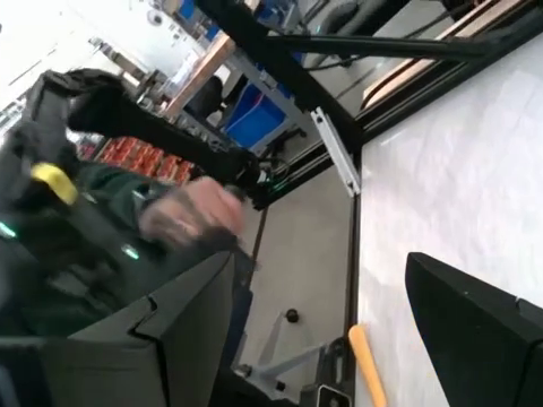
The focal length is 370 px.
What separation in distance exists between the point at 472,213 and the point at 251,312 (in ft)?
5.95

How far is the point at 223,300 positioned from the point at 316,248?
6.076ft

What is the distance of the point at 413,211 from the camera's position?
0.44 meters

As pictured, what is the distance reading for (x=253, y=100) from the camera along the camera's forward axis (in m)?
2.69

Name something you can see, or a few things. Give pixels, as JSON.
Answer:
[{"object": "green sleeve", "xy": [117, 195]}]

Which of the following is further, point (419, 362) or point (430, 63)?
point (430, 63)

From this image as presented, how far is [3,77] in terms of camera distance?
4.05 meters

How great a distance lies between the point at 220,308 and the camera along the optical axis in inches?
3.52

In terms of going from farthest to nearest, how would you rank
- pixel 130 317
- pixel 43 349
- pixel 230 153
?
pixel 230 153, pixel 130 317, pixel 43 349

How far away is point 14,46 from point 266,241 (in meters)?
3.69

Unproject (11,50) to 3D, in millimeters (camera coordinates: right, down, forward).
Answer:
(-2769, -1637, 4005)

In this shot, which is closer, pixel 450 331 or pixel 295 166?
pixel 450 331

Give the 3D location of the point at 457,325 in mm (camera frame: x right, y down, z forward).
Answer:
(41, 27, 77)

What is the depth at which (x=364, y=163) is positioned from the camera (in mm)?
580

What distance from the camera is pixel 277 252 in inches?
86.70

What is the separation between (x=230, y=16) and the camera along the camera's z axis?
50.0cm

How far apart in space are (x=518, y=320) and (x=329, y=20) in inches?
37.42

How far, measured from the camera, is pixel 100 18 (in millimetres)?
3956
